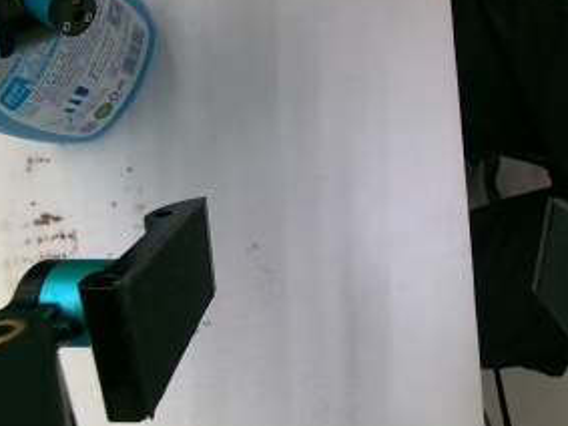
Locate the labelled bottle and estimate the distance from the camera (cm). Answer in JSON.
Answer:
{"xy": [21, 85], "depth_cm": 18.3}

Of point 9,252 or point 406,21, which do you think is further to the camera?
point 9,252

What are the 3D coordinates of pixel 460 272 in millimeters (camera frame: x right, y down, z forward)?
(100, 34, 236)

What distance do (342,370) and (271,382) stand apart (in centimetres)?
4.1

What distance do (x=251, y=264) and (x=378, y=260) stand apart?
0.235 feet

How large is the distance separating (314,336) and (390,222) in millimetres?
79

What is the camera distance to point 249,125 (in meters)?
0.25

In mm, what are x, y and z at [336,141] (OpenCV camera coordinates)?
(30, -40, 242)

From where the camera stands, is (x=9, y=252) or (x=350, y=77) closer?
(x=350, y=77)

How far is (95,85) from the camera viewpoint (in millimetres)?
218

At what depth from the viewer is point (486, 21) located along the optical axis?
339 mm

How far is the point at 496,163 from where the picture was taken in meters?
0.87

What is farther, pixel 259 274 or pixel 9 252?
pixel 9 252

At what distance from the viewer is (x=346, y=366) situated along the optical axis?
0.25 m

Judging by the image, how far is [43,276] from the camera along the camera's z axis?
8.3cm

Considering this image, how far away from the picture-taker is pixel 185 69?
251 mm

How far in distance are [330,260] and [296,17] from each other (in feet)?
0.45

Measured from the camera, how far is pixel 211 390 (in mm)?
260
